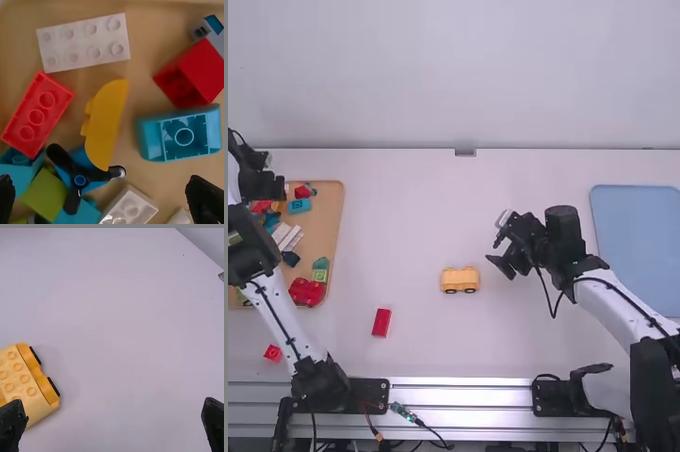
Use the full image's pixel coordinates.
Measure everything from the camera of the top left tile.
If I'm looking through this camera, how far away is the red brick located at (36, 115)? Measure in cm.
roughly 16.0 cm
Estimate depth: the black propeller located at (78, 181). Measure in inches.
roughly 6.0 in
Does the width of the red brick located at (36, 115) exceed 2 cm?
yes
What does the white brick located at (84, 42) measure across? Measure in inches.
roughly 1.3 in
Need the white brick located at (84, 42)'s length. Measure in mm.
roughly 66 mm
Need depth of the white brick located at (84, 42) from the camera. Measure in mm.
roughly 146 mm
